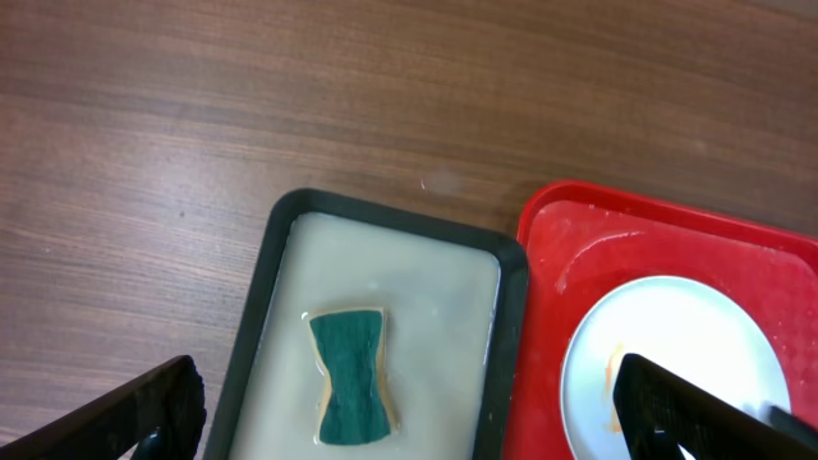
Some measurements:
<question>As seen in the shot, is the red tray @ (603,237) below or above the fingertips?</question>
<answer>above</answer>
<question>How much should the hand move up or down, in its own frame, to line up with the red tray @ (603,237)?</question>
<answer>8.6 cm down</answer>
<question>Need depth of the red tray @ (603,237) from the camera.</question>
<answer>34.9 cm</answer>
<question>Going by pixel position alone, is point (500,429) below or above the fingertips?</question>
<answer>below</answer>
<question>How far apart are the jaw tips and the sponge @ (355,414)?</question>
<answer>20.7 cm</answer>
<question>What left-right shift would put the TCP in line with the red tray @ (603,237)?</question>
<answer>16.4 cm right</answer>
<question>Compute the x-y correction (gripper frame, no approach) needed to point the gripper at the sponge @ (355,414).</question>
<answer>3.5 cm left, then 16.1 cm down</answer>
